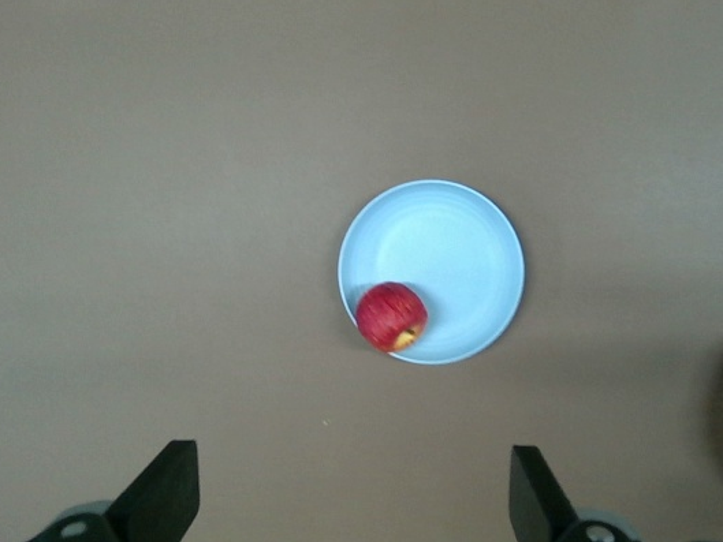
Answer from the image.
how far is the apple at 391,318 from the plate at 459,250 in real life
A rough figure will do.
Approximately 12cm.
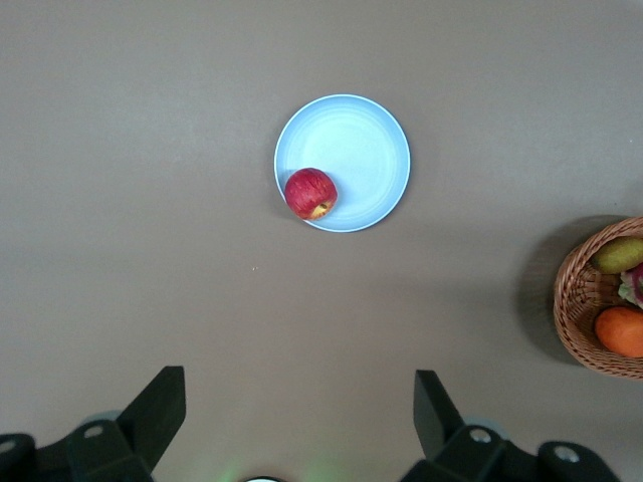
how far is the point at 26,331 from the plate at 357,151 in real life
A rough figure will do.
Approximately 64cm.
